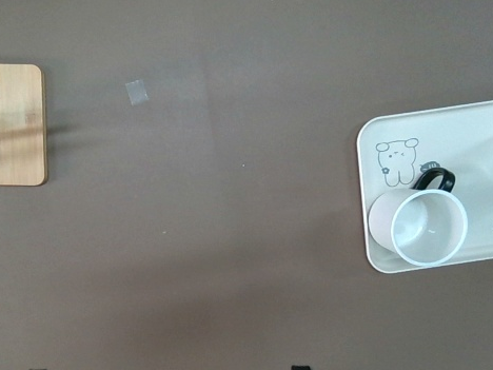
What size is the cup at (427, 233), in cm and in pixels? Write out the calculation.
Physical size ≈ 10.8 cm
Edge pixels: (404, 189), (443, 262)
Size in the image = √((443 − 404)² + (262 − 189)²) = 83 px
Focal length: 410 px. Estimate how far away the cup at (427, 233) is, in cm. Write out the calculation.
Depth = focal length × physical size ÷ size in the image = 410 × 10.8 ÷ 83 = 53.3 cm
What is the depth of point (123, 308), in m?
0.59
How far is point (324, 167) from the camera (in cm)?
56.3
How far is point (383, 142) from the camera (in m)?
0.56
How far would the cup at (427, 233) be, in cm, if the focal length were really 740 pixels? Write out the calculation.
Depth = focal length × physical size ÷ size in the image = 740 × 10.8 ÷ 83 = 96.3 cm
